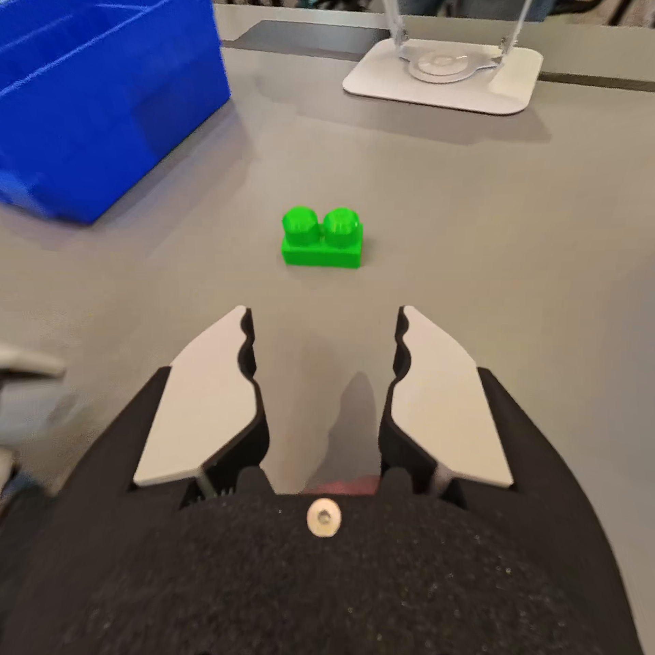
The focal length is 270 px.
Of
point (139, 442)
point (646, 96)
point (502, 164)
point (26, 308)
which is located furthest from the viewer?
point (646, 96)

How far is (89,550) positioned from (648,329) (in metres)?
0.292

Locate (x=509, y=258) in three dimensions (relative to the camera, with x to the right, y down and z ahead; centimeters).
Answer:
(14.5, -5.5, 22.0)

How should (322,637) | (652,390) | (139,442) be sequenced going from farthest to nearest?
1. (652,390)
2. (139,442)
3. (322,637)

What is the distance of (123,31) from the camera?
24.0 cm

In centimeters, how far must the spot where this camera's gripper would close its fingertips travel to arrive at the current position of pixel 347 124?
29.8

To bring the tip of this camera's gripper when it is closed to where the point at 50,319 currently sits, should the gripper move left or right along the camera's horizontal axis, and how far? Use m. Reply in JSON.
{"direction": "left", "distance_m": 0.228}

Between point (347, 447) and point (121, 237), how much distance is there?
28.5cm

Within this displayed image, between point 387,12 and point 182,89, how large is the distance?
10.16 inches

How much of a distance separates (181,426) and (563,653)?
0.255 feet

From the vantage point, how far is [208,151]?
32.4 centimetres

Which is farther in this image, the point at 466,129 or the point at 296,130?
the point at 296,130

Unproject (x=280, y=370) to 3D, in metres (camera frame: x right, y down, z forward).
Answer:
(-0.032, 0.030, 0.191)

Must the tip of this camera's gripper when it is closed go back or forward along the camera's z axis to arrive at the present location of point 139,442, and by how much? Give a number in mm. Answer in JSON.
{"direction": "back", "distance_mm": 78}

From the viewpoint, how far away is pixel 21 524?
0.541 feet

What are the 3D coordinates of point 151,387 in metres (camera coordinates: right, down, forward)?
(-0.051, 0.017, 0.080)

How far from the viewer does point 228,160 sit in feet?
1.026

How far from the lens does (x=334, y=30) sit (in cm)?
46.3

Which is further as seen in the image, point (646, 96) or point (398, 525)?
point (646, 96)

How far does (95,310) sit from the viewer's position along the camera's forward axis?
228mm

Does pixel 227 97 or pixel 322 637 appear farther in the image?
pixel 227 97

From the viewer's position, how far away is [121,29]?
238 millimetres

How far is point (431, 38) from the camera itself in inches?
16.42

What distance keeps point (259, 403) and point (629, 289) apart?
0.271 m

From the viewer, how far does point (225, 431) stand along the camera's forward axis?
0.068 m

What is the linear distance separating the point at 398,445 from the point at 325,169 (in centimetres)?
29.8

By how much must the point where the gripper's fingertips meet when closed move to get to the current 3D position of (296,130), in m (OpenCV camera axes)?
(-0.036, -0.227, 0.187)
